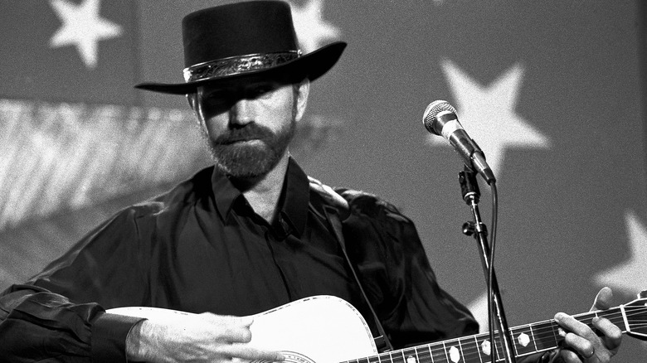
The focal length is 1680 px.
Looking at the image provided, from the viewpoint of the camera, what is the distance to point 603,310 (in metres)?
5.36

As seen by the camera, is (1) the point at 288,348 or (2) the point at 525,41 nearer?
(1) the point at 288,348

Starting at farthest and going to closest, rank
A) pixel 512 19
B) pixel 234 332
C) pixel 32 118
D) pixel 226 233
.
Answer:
pixel 512 19, pixel 32 118, pixel 226 233, pixel 234 332

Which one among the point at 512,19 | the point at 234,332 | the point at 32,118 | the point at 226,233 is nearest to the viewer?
the point at 234,332

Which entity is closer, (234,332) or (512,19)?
(234,332)

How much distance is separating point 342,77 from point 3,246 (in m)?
2.02

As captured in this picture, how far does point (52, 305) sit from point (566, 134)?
409 centimetres

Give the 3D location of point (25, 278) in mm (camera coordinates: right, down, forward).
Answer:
(-1294, 419, 7301)

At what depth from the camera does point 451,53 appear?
8516mm

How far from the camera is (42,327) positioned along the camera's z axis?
504cm

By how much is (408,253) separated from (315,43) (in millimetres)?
2193

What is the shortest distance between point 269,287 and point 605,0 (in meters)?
3.75

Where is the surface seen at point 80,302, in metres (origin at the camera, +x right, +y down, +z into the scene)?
(-0.79, 0.39, 5.44)

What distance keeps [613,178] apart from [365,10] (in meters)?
1.56

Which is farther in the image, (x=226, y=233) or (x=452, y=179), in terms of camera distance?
(x=452, y=179)

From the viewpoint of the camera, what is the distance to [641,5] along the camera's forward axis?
8898mm

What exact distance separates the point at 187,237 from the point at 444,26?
10.0 ft

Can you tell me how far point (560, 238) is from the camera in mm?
8602

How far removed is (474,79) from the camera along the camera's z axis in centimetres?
850

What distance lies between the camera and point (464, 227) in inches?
167

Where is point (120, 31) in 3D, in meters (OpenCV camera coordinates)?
(-0.95, -0.70, 7.91)

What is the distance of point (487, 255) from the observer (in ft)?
13.5

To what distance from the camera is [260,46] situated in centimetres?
577
